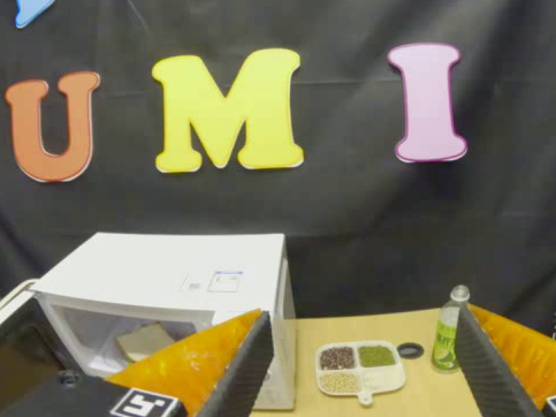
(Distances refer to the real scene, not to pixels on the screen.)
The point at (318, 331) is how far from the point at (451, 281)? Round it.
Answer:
14 inches
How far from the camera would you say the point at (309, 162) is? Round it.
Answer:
32 inches
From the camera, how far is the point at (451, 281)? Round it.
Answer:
33 inches
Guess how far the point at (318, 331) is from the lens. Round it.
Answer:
31 inches
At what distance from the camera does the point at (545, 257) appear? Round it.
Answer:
31 inches
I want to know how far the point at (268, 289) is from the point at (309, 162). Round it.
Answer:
16 inches
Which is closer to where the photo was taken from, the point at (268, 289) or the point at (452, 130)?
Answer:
the point at (268, 289)
